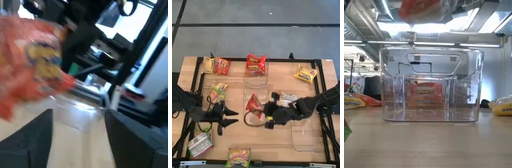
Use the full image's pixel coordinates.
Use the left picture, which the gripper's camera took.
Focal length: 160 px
Estimate the left/right move needed to align the gripper with the red packet at (19, 62). A rough figure will do. Left 55 millimetres.
Along the gripper's pointing direction, would the red packet at (19, 62) lie beyond a 100 millimetres advance? Reply YES or NO. NO.
